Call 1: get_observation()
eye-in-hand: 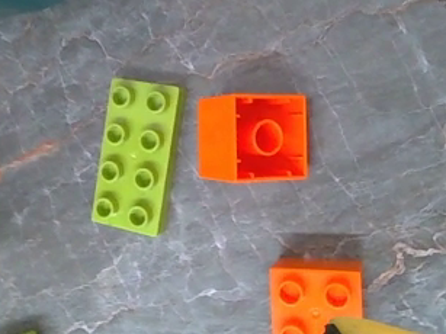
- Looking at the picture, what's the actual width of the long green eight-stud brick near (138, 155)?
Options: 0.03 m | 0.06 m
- 0.03 m
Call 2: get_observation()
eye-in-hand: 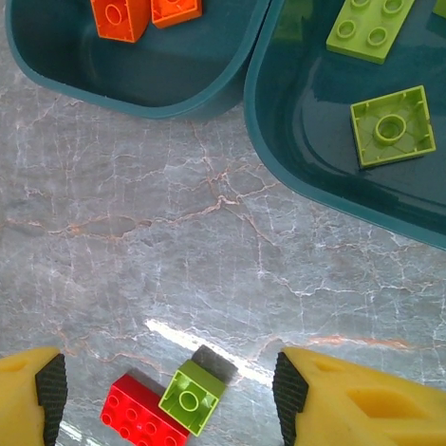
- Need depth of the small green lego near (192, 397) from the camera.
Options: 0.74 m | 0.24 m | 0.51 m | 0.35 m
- 0.24 m
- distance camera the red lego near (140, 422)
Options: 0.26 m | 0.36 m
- 0.26 m
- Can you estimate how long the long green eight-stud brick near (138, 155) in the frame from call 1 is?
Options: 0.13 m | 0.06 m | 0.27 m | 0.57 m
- 0.06 m
